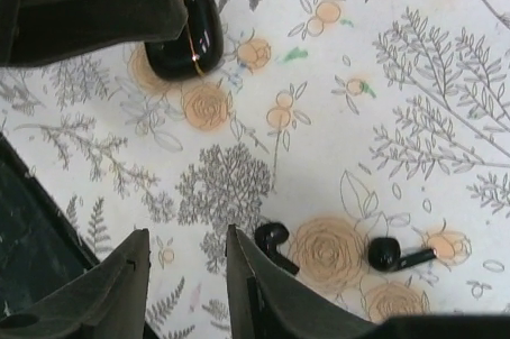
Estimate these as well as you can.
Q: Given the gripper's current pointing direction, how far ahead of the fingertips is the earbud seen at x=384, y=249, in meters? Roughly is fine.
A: Approx. 0.03 meters.
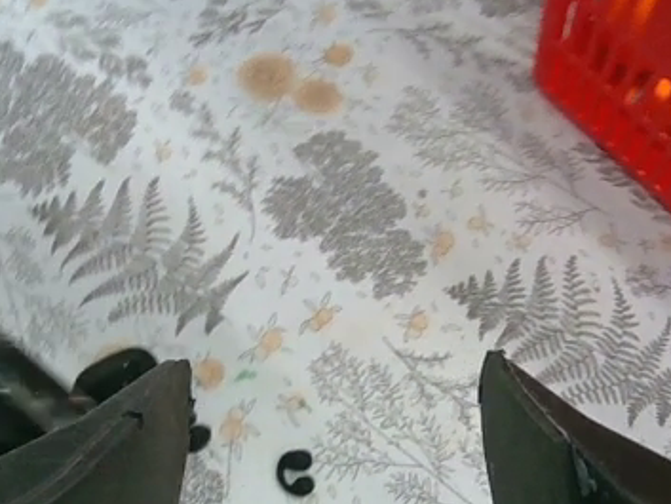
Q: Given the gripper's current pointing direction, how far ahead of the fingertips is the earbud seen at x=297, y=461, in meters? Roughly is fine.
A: Approx. 0.12 meters.
